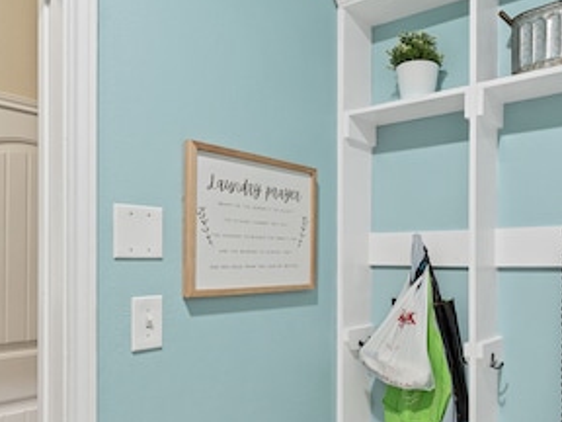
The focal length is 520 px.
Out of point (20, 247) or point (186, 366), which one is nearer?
point (186, 366)

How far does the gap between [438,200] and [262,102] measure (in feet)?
2.21

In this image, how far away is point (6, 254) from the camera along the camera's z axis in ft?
7.72

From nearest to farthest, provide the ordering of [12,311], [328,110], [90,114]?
1. [90,114]
2. [328,110]
3. [12,311]

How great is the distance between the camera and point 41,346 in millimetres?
1160

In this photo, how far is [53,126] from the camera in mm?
1184

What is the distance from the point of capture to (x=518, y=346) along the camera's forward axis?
4.97 ft

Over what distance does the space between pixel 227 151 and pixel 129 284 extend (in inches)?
17.5

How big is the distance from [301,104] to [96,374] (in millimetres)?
1011

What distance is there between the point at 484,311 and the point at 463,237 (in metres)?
0.27

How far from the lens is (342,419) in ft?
5.67

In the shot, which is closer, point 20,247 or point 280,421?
point 280,421

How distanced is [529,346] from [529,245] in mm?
312

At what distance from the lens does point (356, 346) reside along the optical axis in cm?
177

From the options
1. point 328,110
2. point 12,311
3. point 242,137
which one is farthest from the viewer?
point 12,311

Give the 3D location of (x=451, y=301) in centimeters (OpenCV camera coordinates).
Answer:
(57, 30, 165)

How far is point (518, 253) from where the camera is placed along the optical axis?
1.53 metres

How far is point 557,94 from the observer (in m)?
1.52

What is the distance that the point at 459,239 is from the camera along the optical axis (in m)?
1.66

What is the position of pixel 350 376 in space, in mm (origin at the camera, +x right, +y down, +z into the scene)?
(250, 585, 1763)

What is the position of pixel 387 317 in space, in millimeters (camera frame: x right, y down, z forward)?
(370, 368, 1723)

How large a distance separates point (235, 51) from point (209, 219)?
1.57ft

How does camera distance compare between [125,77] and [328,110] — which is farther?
[328,110]
